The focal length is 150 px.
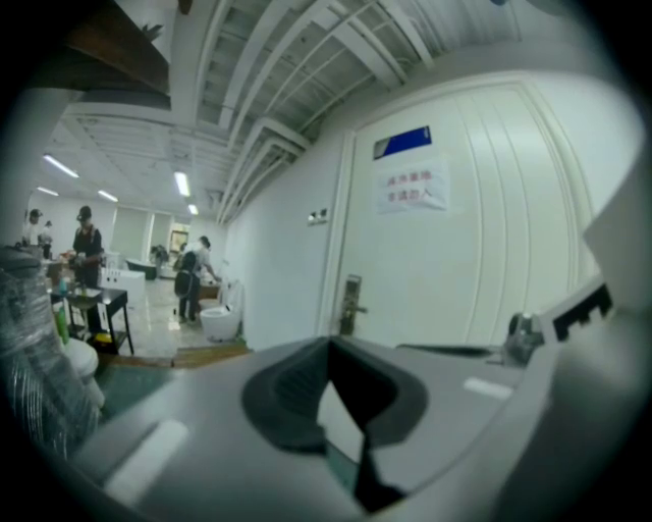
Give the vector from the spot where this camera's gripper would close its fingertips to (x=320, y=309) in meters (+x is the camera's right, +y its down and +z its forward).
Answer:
(-0.054, 0.219, 0.741)

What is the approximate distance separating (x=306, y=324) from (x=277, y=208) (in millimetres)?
1212

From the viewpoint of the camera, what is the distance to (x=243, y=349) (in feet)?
5.929

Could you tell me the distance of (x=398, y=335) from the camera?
1.698ft

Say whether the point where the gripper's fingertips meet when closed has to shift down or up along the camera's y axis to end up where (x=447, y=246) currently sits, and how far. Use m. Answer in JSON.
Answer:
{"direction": "up", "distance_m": 0.106}

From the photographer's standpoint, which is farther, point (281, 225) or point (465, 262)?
point (281, 225)

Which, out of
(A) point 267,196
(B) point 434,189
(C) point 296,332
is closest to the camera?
(B) point 434,189

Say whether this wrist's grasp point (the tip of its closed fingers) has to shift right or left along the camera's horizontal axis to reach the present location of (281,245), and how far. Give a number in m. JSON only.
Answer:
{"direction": "left", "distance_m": 0.432}

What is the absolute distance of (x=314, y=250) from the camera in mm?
978

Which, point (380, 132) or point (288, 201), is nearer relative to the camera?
point (380, 132)

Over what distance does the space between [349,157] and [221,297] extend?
3.160m

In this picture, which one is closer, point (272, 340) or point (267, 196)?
point (272, 340)

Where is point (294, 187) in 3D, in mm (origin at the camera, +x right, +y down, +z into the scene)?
(-308, -689, 1309)

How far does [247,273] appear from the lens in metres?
2.207

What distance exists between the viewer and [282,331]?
1192mm

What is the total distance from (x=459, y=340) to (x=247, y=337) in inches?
97.45

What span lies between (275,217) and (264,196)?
74.1 centimetres

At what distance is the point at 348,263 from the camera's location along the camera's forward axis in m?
0.733

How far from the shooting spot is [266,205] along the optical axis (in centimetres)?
186.0

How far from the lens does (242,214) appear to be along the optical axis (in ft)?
10.165

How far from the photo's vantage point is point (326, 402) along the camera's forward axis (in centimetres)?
72.7

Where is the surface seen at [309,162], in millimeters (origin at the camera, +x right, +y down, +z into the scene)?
(-165, -855, 1177)

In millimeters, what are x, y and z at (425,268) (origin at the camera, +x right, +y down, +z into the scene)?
(336, 23, 480)

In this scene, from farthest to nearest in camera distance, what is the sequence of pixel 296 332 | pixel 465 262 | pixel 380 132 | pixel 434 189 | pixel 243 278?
pixel 243 278 > pixel 296 332 > pixel 380 132 > pixel 434 189 > pixel 465 262

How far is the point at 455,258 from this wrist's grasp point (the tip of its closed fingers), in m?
0.506

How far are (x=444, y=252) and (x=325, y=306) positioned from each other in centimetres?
61.9

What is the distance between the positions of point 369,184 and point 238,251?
2.996m
